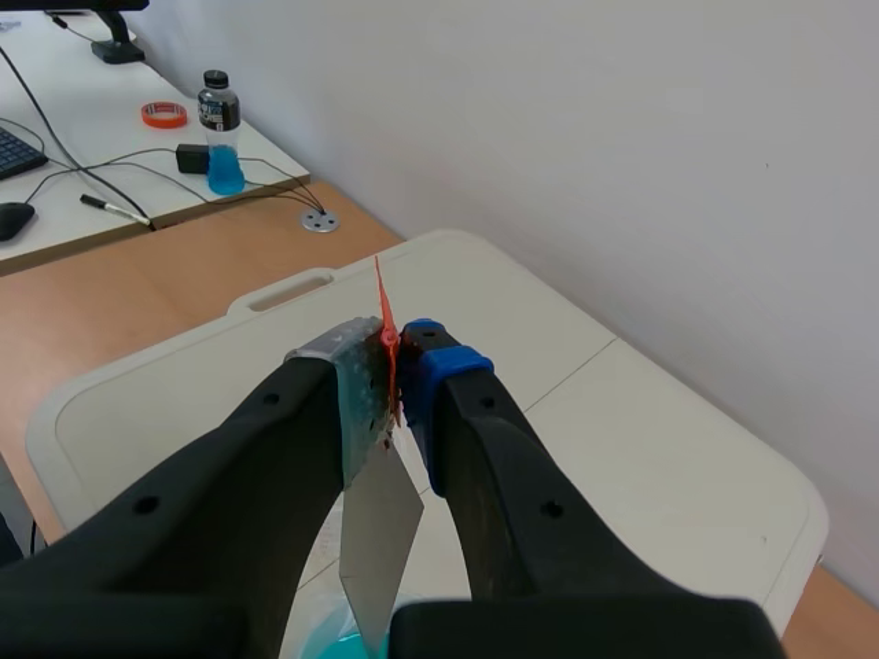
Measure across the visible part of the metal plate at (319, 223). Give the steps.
Physical size ≈ 7.4 cm
Opposite edges: (301, 219), (339, 222)
Apparent size = √((339 − 301)² + (222 − 219)²) = 38 px
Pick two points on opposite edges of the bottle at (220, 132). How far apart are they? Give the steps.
Physical size ≈ 22.5 cm
Opposite edges: (217, 70), (224, 193)
Apparent size = √((224 − 217)² + (193 − 70)²) = 123 px
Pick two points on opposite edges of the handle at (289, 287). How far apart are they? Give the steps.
Physical size ≈ 13.1 cm
Opposite edges: (227, 314), (333, 270)
Apparent size = √((333 − 227)² + (314 − 270)²) = 115 px
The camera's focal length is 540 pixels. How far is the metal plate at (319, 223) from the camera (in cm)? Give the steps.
Distance = focal length × physical size / apparent size = 540 × 7.4 / 38 = 105.2 cm
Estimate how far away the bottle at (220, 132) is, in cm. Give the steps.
Distance = focal length × physical size / apparent size = 540 × 22.5 / 123 = 98.8 cm
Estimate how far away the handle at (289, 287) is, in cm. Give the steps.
Distance = focal length × physical size / apparent size = 540 × 13.1 / 115 = 61.5 cm
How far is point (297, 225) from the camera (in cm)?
103.0
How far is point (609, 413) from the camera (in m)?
0.55
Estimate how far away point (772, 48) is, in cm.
52.0
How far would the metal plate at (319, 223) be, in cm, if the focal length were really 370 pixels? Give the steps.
Distance = focal length × physical size / apparent size = 370 × 7.4 / 38 = 72.1 cm
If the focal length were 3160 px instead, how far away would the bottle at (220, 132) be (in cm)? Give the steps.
Distance = focal length × physical size / apparent size = 3160 × 22.5 / 123 = 578.0 cm
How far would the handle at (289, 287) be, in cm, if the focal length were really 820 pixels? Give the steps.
Distance = focal length × physical size / apparent size = 820 × 13.1 / 115 = 93.4 cm
